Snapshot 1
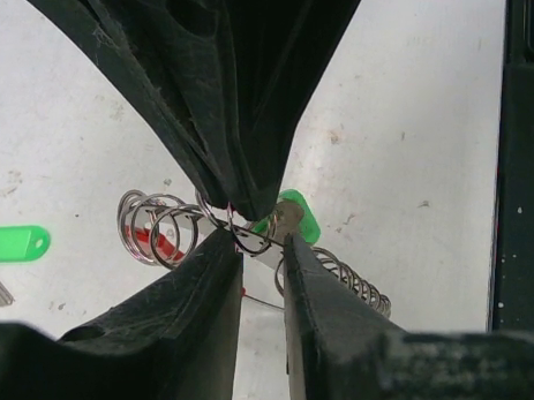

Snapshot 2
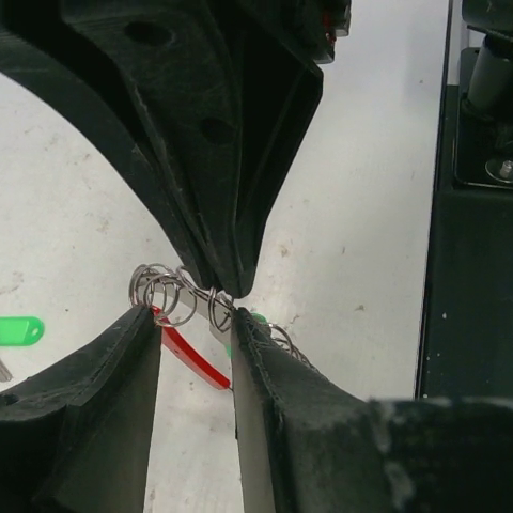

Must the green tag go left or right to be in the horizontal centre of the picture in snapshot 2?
right
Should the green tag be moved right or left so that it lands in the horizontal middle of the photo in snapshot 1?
right
